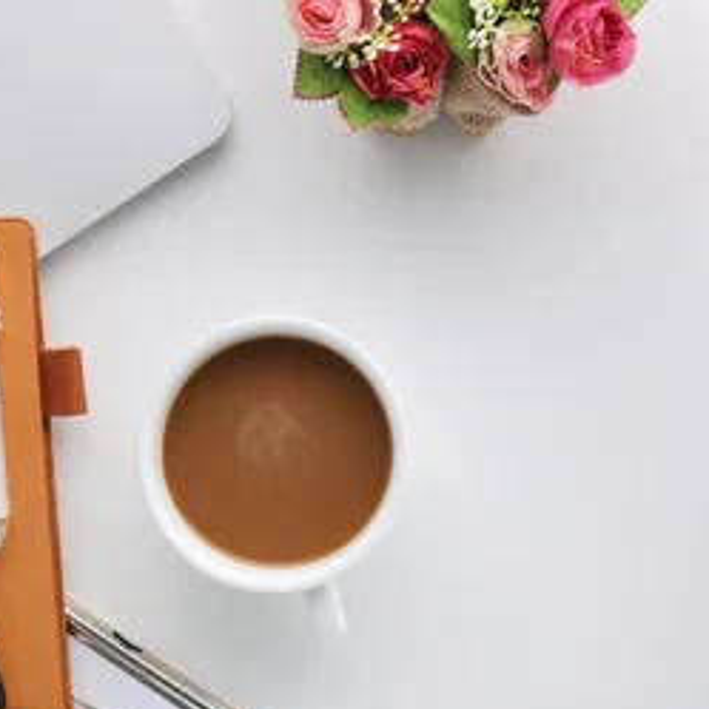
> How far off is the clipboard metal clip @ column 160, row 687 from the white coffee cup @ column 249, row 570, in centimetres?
6.8
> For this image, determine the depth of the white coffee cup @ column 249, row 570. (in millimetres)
779
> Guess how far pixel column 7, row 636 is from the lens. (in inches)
31.5
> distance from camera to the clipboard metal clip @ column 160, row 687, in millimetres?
818
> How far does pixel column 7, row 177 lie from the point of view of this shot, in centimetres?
79.7
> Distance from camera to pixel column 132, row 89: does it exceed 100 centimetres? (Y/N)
N
